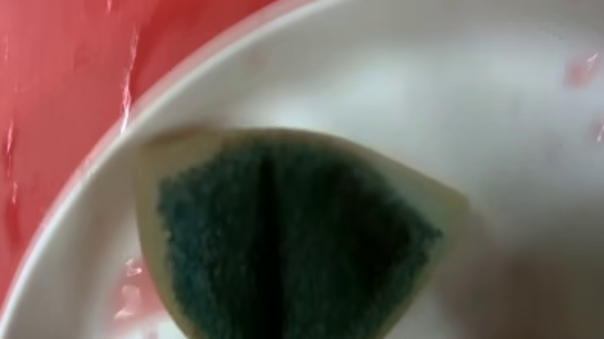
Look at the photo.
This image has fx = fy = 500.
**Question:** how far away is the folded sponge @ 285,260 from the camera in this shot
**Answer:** 7.8 cm

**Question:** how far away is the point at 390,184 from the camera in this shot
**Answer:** 8.8 cm

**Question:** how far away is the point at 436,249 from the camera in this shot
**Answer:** 9.6 cm

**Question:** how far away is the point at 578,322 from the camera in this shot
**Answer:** 10.5 cm

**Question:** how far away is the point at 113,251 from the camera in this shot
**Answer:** 9.0 cm

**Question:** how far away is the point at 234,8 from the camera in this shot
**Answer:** 9.5 cm

